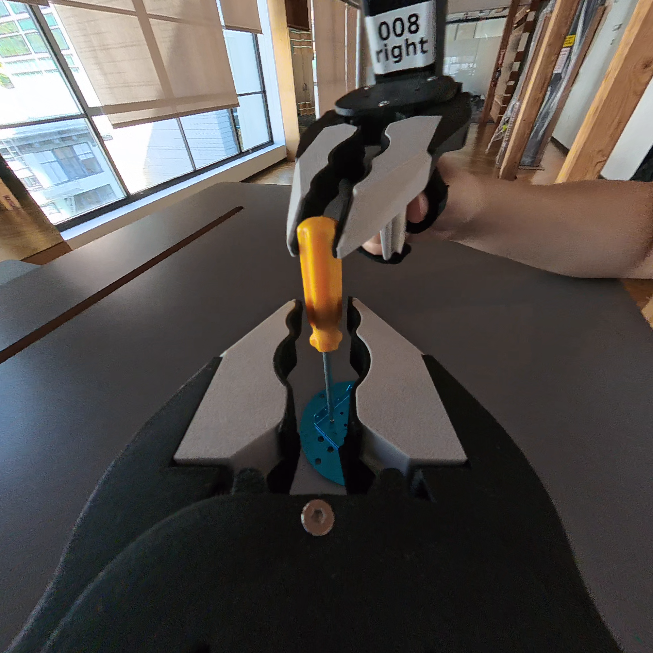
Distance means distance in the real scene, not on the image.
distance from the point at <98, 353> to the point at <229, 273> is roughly 171 millimeters
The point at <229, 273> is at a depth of 376 millimeters.
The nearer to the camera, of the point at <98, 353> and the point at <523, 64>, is the point at <98, 353>.
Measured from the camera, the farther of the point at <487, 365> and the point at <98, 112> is the point at <98, 112>.
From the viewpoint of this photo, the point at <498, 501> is 56 millimeters away.
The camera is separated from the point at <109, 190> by 3233 millimeters.
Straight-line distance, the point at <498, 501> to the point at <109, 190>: 4422 millimeters.
